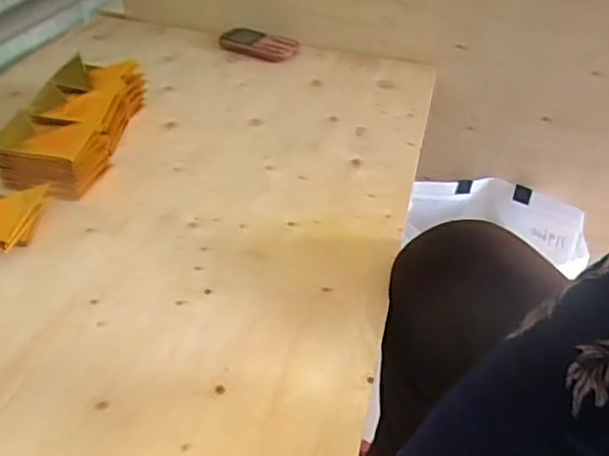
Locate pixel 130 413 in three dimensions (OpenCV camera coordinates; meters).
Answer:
(-0.131, 0.140, 0.418)

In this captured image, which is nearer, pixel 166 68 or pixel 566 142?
pixel 166 68

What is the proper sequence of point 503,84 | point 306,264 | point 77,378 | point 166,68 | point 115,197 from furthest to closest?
point 503,84 → point 166,68 → point 115,197 → point 306,264 → point 77,378

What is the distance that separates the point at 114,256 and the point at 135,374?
148mm

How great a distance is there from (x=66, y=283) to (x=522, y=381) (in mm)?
395

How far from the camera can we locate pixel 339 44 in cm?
101.7

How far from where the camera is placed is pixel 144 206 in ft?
2.037

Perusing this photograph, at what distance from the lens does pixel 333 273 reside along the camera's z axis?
21.59 inches

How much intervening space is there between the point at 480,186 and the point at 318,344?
26.17 inches

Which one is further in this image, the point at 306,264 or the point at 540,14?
the point at 540,14

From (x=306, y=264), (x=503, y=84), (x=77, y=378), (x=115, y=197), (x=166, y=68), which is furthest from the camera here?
(x=503, y=84)

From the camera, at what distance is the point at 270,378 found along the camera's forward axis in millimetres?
459

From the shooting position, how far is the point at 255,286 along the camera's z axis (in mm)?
531

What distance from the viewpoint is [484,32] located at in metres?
0.959

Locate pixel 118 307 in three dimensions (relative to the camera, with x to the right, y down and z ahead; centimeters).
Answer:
(-16.9, 7.2, 50.5)

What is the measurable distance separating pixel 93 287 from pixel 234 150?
276 mm

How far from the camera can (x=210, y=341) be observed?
1.568ft

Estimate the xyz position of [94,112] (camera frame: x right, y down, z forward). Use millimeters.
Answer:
(-252, -139, 671)

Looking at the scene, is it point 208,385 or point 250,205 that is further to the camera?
point 250,205

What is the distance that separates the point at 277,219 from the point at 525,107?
61.0cm

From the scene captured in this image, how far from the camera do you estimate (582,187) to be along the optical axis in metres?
1.061

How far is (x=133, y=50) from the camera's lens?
37.42 inches

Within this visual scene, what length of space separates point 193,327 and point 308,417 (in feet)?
0.423
